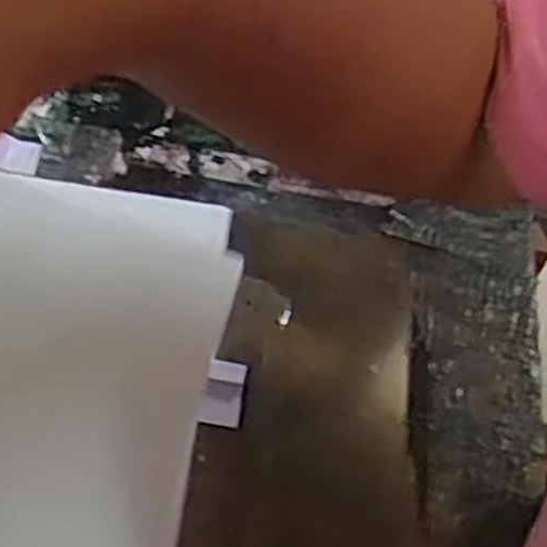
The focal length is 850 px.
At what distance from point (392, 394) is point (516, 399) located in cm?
7.4

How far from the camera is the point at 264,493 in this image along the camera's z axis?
520 mm

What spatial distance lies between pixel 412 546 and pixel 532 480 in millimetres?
82

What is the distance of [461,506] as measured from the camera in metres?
0.525

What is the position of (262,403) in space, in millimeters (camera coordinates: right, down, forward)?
(-8, 79, 538)

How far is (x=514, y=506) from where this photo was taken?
1.732 ft

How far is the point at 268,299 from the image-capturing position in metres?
0.567

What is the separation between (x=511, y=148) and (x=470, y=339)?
27.5cm

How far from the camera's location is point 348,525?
52.0 cm

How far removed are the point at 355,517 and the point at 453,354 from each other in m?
0.118

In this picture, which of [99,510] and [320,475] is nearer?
[99,510]

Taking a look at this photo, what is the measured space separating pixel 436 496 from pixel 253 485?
106 millimetres

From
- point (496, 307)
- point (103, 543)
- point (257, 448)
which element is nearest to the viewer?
point (103, 543)

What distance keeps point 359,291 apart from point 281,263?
5.5cm

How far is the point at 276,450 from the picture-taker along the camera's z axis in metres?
0.530

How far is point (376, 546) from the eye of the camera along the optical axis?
51.6 cm

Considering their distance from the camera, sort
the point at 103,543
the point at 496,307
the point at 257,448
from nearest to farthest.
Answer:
the point at 103,543, the point at 257,448, the point at 496,307

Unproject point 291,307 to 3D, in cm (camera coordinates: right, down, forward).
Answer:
(1.0, 2.1, 56.9)

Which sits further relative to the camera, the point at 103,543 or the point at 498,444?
the point at 498,444

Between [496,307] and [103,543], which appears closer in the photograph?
[103,543]

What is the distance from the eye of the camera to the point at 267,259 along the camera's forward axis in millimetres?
573

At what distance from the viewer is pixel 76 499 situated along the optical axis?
16.82 inches

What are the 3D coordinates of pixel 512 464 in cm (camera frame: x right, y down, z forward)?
(13.8, 11.0, 53.7)
